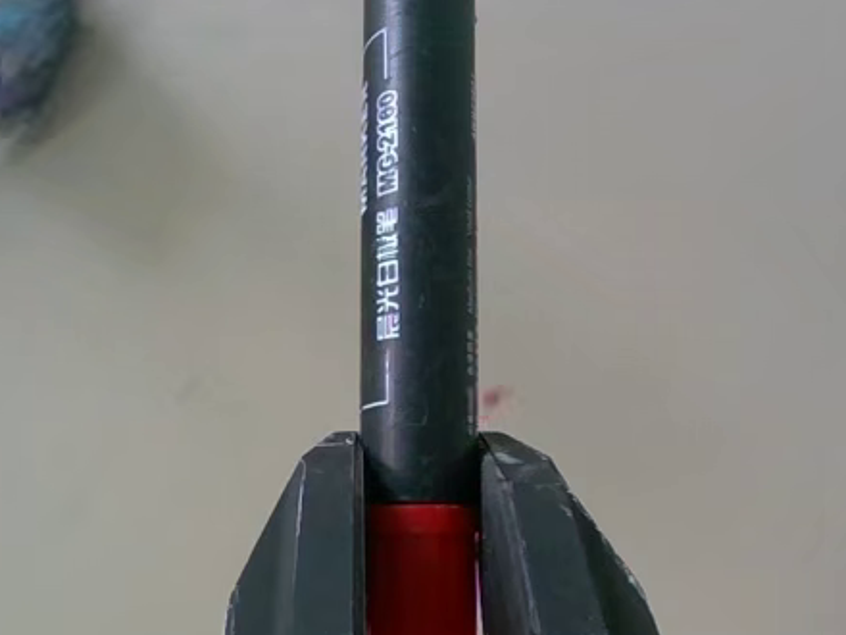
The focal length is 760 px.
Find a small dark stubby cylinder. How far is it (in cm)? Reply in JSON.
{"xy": [420, 228], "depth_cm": 10.8}
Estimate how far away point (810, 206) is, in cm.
21.1
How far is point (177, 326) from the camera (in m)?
0.18
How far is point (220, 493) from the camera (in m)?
0.18
